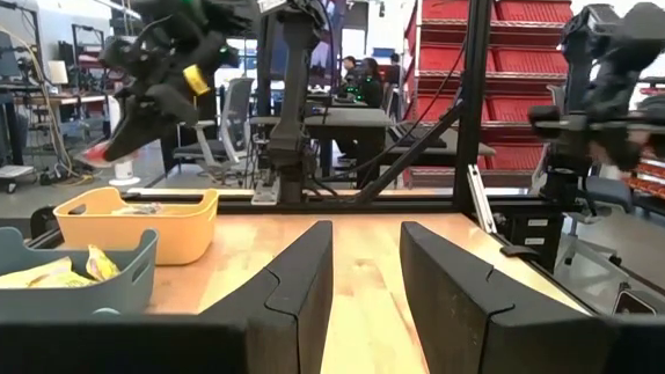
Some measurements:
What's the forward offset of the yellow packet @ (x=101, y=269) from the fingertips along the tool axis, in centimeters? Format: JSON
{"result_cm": 25}
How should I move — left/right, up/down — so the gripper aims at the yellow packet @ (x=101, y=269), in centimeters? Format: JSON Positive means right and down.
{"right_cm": -27, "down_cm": 19}
